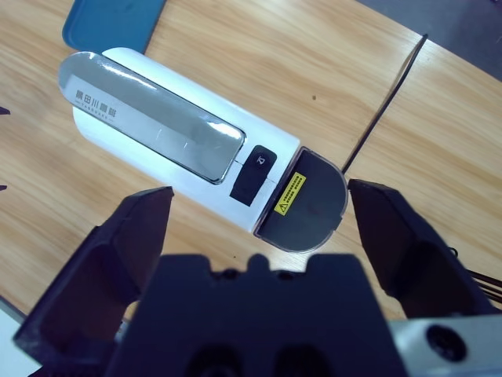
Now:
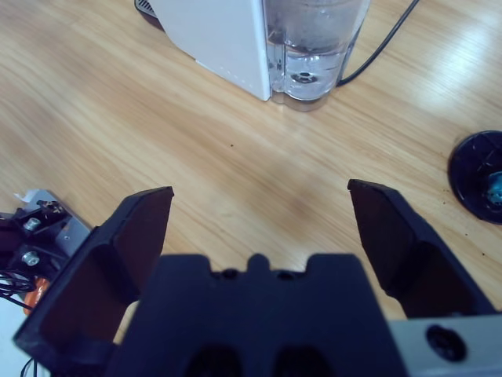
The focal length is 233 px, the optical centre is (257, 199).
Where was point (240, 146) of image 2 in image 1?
[241, 258]
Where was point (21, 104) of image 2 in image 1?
[46, 225]
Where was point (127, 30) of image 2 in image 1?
hidden
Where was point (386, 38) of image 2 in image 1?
[346, 163]
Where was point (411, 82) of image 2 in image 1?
hidden
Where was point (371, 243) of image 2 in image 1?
on the gripper
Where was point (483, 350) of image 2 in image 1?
on the gripper
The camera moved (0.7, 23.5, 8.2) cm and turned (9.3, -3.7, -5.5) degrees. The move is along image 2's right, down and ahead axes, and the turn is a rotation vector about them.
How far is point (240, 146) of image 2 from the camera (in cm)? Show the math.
Match in image 1: (241, 258)
Lens distortion: small
Without the rotation = (241, 258) rotated by (-9.3, 3.7, 5.5) degrees = (248, 299)
Disparity in y = 299 − 146 = 153 px
Pixels from centre = 299 − 199 = 100 px
Depth = (focal length × move down − pixels from centre × move ahead) / disparity = (233 × 23.5 − 100 × 8.2) / 153 = (5475.5 − 820) / 153 = 4655.5 / 153 = 30.4 cm
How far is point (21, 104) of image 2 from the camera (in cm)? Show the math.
Match in image 1: (46, 225)
Lens distortion: too large to triangulate
Estimated depth ≈ 36.0 cm
